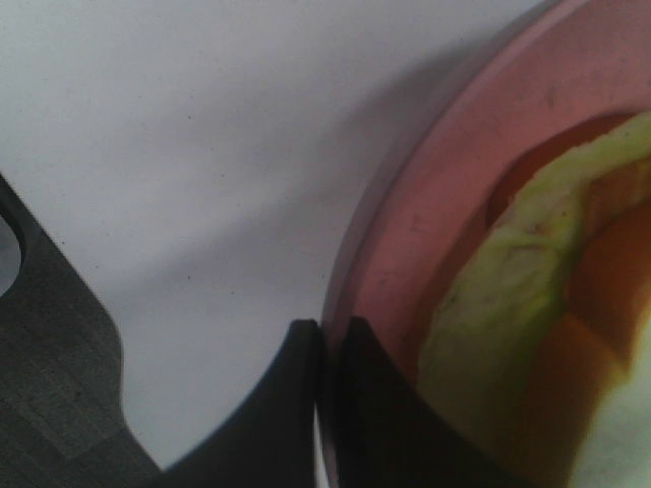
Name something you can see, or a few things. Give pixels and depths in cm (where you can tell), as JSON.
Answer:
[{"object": "white-bread sandwich", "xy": [498, 306], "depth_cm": 13.2}, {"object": "round pink plate", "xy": [407, 203]}]

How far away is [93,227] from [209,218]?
4.6cm

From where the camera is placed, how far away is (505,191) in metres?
0.130

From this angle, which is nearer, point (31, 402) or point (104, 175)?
point (104, 175)

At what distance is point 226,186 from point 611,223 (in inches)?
5.82

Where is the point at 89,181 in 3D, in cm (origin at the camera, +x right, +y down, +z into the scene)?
(-9.4, -1.7, 20.3)

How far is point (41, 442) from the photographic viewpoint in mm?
1089

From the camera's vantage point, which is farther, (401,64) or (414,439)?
(401,64)

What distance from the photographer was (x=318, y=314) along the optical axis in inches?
10.05

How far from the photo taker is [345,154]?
233 mm

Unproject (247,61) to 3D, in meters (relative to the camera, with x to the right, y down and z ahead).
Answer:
(-0.031, -0.066, 0.207)

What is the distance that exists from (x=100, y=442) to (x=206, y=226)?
3.679 ft

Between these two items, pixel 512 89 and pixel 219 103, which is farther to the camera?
pixel 219 103

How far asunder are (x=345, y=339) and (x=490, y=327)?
4.8 cm

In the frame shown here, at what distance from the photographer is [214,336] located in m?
0.241

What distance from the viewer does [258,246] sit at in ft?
0.767

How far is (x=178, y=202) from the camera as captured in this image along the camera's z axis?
0.709 feet

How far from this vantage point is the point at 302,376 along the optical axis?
0.293 feet
